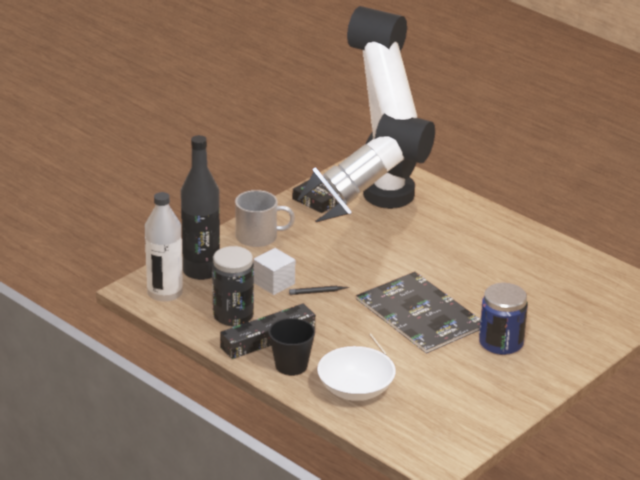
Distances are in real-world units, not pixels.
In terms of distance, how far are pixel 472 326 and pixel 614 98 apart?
228.9 cm

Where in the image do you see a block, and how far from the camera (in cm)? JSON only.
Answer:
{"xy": [274, 271], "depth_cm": 335.7}

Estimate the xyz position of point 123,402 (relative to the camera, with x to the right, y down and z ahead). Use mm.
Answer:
(-325, 269, 2834)

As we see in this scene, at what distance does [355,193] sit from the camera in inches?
130.64

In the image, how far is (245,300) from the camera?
3265 millimetres

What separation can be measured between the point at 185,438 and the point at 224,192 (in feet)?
7.142

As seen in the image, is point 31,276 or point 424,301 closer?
point 424,301

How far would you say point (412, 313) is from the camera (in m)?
3.327

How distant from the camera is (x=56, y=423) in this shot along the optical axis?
3.016 meters

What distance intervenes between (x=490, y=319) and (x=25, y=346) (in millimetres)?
858

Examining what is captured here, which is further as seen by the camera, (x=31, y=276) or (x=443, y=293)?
(x=31, y=276)

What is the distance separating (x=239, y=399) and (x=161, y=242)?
880mm

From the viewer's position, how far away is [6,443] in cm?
317.5

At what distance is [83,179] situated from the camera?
4.920 meters

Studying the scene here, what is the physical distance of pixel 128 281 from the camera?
3416mm

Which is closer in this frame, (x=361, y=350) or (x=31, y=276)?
(x=361, y=350)

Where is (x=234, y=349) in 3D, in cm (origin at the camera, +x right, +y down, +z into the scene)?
(-15.9, 20.4, 319.4)

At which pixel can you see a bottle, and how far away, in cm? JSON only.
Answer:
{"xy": [199, 215], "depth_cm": 334.5}

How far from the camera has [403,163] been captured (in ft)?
11.837
